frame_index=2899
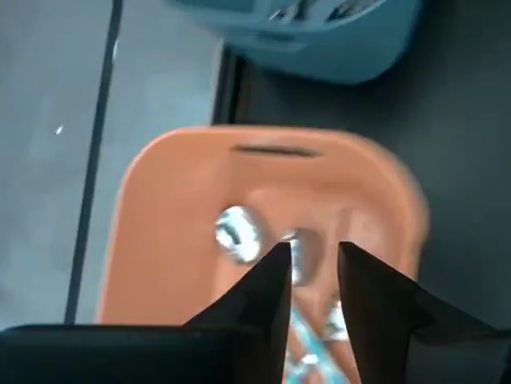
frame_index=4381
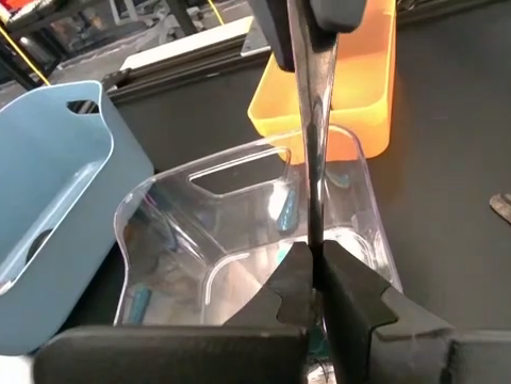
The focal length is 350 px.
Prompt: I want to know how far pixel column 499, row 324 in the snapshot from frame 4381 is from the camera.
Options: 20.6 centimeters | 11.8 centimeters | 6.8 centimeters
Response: 20.6 centimeters

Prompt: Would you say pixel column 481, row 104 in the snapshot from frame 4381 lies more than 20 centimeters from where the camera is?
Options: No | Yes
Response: Yes

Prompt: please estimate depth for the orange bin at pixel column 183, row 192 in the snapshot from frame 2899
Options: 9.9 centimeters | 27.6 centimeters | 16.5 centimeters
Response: 27.6 centimeters

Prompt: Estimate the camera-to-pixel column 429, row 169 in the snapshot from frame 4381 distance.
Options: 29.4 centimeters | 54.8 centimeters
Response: 29.4 centimeters

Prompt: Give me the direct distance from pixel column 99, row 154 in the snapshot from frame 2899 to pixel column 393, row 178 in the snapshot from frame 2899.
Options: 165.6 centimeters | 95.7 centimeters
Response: 165.6 centimeters

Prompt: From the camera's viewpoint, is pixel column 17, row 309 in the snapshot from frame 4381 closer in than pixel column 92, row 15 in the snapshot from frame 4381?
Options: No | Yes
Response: Yes

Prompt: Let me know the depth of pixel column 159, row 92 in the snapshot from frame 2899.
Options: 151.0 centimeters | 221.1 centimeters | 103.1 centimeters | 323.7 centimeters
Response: 151.0 centimeters

